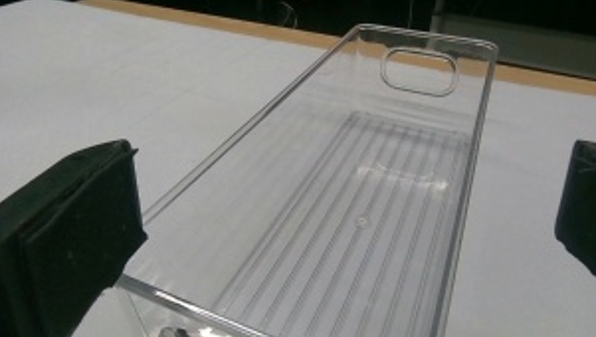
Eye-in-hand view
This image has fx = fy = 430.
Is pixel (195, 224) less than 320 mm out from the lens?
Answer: Yes
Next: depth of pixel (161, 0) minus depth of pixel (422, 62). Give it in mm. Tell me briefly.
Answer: Looks like 1317 mm.
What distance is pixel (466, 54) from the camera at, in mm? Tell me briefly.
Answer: That's 285 mm.
